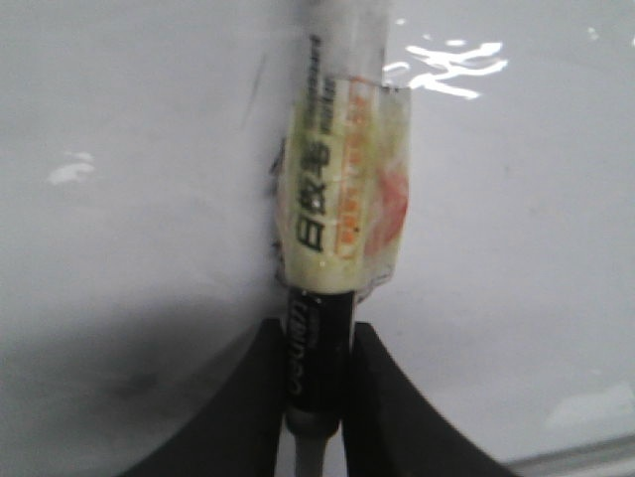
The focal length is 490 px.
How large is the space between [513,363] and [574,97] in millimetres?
66

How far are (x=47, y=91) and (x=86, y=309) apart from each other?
0.167 feet

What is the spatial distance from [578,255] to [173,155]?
3.87 inches

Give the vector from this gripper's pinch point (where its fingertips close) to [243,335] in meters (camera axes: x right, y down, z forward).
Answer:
(-0.018, -0.004, 0.006)

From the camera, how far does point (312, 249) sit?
0.093 m

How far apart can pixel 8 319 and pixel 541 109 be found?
0.439 ft

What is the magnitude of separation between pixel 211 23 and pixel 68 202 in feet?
0.169

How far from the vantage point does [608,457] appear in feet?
0.446

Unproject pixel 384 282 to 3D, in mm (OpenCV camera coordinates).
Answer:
(15, 14, 109)

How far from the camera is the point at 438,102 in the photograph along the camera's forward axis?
10.9 cm

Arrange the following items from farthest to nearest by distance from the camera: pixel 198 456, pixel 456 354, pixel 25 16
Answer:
1. pixel 456 354
2. pixel 25 16
3. pixel 198 456

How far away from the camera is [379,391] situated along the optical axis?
0.274 feet

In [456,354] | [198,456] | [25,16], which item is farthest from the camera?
[456,354]

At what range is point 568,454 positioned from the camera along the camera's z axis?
13.5 centimetres

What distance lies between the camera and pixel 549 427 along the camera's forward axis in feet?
0.432

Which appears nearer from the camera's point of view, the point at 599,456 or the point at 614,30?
the point at 614,30

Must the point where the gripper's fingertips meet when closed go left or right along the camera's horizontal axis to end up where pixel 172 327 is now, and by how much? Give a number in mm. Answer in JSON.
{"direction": "left", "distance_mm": 35}

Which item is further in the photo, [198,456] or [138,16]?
[138,16]

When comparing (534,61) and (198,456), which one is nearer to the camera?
(198,456)

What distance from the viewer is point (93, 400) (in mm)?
125

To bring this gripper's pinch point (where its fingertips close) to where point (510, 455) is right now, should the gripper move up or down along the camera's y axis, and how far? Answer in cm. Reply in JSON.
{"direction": "down", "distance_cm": 3.1}

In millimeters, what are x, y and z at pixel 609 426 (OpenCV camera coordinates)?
(78, 56, 132)

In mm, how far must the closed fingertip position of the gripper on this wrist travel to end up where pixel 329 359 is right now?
20

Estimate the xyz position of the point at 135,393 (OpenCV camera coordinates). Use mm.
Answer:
(-46, 44, 125)

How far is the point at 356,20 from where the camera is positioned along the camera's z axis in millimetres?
82

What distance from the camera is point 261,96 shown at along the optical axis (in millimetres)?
108
